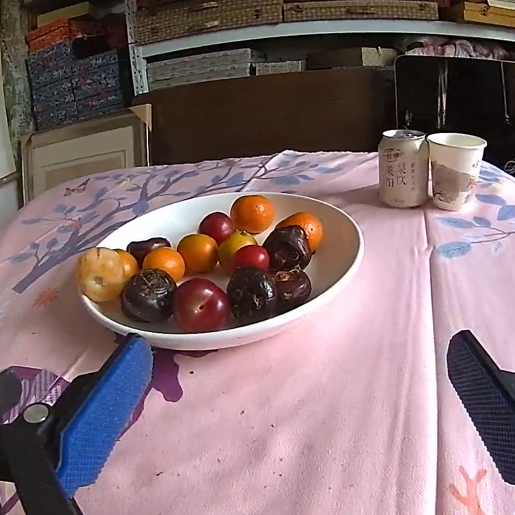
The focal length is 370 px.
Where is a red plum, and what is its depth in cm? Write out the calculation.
Location: (201, 304)
Opposite edges: (172, 311), (228, 298)
Size in the image = sqrt((228 - 172)**2 + (311 - 298)**2) = 57 px
Physical size ~ 4.0 cm
Distance from the camera = focal length * physical size / size in the image = 370 * 4.0 / 57 = 26.0 cm
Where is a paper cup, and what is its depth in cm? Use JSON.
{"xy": [456, 171], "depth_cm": 39.9}
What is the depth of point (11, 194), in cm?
123.8
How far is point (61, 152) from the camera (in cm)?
122.6
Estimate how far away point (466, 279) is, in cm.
29.6
